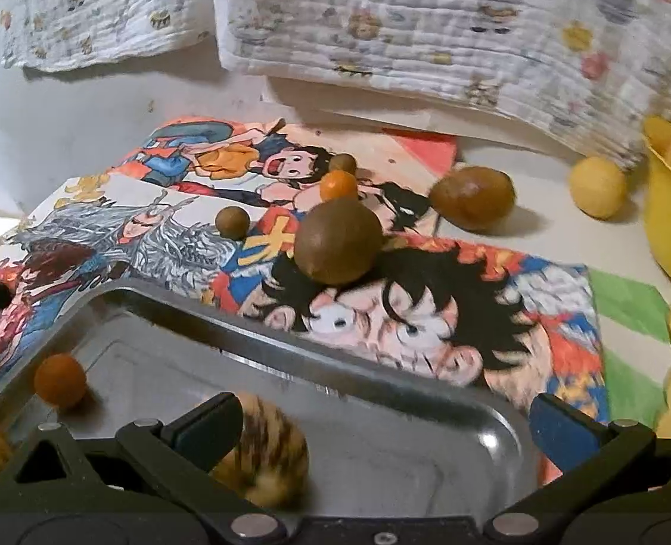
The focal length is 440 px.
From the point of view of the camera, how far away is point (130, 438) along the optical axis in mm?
78

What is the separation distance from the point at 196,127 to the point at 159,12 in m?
0.155

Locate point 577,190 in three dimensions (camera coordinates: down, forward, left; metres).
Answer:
(-0.078, 0.364, -0.222)

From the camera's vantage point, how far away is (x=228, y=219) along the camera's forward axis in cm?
34.3

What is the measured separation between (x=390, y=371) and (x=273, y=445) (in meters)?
0.085

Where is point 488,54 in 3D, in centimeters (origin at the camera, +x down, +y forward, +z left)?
(-19.8, 34.9, -13.2)

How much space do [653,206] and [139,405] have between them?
396 millimetres

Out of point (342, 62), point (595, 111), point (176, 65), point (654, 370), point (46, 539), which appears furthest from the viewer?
point (176, 65)

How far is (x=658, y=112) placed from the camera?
1.005 feet

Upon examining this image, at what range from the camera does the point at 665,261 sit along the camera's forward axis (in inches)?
11.10

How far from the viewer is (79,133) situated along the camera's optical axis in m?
0.636

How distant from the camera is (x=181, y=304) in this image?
0.911 ft

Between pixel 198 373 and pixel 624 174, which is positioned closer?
pixel 198 373

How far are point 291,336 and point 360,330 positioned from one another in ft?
0.143

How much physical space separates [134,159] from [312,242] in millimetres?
298

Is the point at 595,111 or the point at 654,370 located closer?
the point at 654,370

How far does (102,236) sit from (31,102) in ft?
1.740

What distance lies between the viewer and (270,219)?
14.28 inches

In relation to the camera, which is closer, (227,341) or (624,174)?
(227,341)

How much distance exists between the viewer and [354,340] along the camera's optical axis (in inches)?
10.44

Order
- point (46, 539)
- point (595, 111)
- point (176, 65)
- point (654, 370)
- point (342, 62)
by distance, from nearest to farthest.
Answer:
point (46, 539) → point (654, 370) → point (595, 111) → point (342, 62) → point (176, 65)

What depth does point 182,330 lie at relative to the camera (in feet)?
0.895

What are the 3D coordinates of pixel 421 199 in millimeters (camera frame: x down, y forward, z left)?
(-66, 391, -76)
